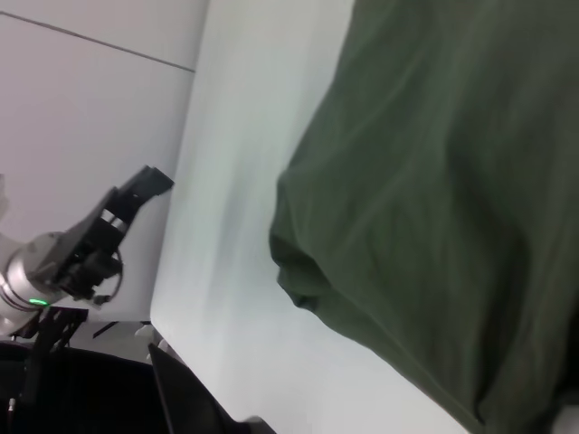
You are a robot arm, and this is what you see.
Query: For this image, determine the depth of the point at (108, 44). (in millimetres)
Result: 847 millimetres or so.
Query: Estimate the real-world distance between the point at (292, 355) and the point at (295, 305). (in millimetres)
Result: Roughly 39 millimetres in a straight line.
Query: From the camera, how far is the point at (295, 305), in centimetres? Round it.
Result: Roughly 42 centimetres from the viewpoint.
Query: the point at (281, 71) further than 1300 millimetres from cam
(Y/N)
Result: N.
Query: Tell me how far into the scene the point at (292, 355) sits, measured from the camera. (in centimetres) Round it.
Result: The point at (292, 355) sits about 42 centimetres away.
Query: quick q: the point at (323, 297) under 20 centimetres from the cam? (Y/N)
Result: N.
